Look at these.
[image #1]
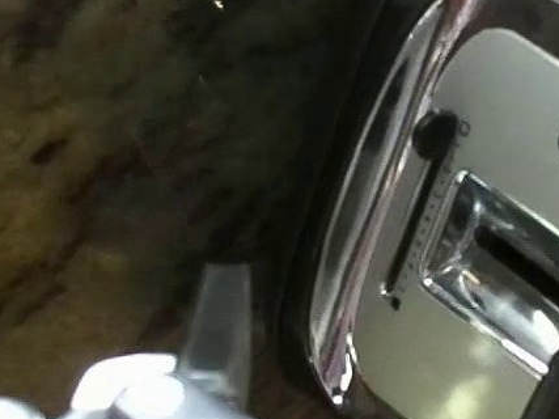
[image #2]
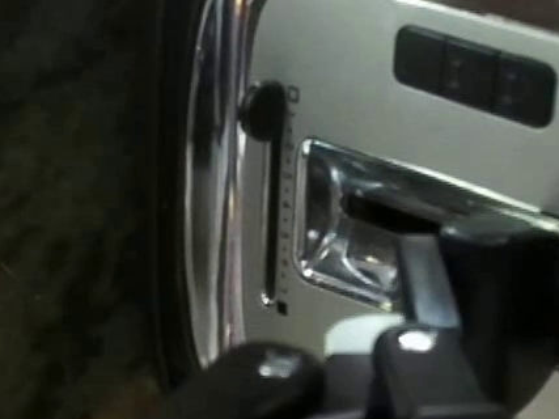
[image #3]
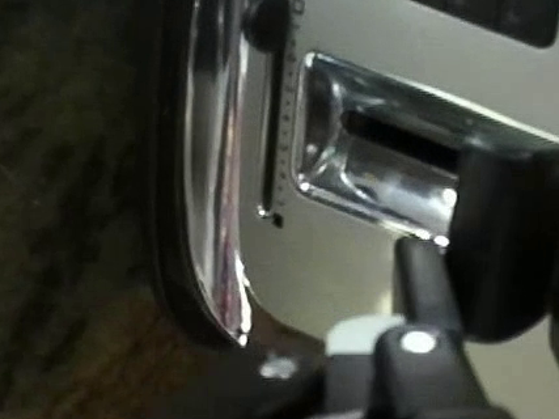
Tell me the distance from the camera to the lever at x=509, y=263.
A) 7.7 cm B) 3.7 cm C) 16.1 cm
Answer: C) 16.1 cm
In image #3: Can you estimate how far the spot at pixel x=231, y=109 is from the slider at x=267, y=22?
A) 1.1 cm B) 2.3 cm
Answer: B) 2.3 cm
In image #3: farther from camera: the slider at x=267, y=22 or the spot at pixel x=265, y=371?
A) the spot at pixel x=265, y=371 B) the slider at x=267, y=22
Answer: B) the slider at x=267, y=22
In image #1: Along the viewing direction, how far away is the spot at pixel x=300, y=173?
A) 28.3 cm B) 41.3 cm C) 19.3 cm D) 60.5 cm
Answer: A) 28.3 cm
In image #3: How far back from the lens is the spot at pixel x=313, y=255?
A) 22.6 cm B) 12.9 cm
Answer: A) 22.6 cm
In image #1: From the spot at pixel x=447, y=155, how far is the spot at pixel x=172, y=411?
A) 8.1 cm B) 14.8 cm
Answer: B) 14.8 cm
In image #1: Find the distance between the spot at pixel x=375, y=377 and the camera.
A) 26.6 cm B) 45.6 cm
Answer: A) 26.6 cm
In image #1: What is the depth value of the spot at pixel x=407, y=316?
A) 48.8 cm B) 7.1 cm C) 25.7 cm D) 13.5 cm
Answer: C) 25.7 cm
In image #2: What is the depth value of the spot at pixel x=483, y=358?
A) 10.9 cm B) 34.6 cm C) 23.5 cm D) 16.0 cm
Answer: D) 16.0 cm
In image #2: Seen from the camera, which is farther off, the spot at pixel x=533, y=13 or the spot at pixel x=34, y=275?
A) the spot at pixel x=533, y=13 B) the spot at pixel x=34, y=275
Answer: B) the spot at pixel x=34, y=275
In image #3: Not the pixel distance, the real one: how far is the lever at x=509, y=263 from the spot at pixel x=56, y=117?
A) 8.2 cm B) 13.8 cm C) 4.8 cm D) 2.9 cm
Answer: B) 13.8 cm
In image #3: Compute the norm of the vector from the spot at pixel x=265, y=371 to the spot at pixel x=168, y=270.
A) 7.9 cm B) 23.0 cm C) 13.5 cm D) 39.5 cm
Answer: C) 13.5 cm
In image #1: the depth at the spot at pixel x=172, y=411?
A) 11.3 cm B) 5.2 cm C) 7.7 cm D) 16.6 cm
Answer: A) 11.3 cm
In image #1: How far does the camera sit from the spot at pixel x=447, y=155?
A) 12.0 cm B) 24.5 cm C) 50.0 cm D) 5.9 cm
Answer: B) 24.5 cm
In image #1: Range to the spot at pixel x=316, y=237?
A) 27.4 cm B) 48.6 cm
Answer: A) 27.4 cm
